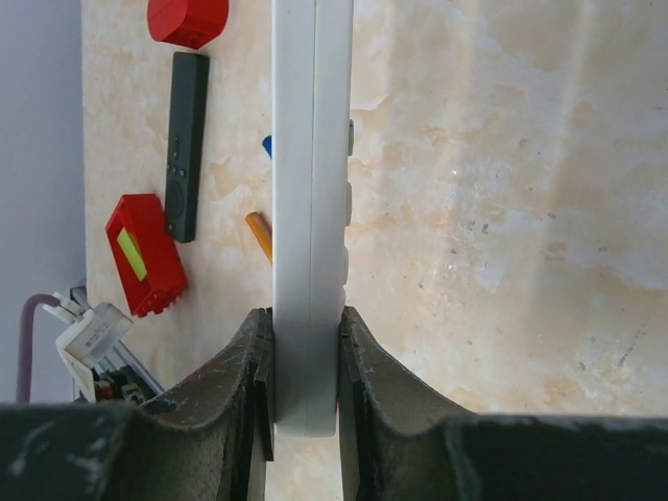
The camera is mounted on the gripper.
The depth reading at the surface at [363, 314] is 25.9 cm.
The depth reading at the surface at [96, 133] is 52.1 cm.
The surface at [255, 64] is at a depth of 30.1 cm.
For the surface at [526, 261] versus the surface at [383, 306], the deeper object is the surface at [383, 306].
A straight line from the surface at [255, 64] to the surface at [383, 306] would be 18.3 cm long.
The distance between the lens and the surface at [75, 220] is 63.5 cm.
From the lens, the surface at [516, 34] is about 18.4 cm away.
